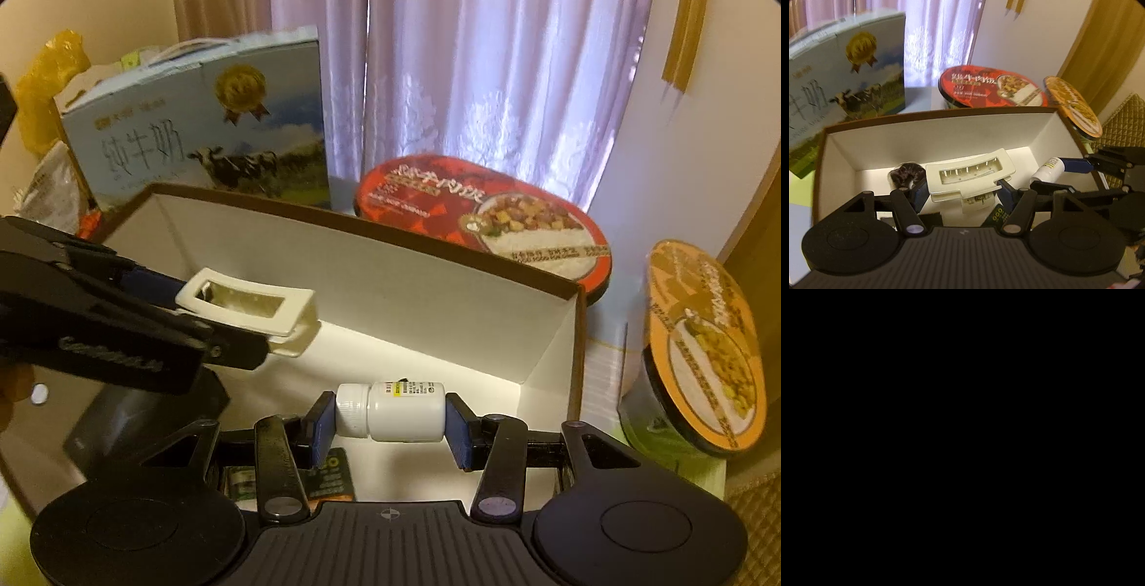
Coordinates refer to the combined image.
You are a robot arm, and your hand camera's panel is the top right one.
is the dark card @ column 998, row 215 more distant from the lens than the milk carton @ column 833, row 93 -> yes
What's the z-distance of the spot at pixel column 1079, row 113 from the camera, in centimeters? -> approximately 30 cm
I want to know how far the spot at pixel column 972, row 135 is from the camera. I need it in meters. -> approximately 0.24 m
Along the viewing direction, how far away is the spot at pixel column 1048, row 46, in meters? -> approximately 0.44 m
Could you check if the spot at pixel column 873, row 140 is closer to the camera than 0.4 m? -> yes
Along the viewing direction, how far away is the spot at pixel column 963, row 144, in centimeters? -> approximately 25 cm
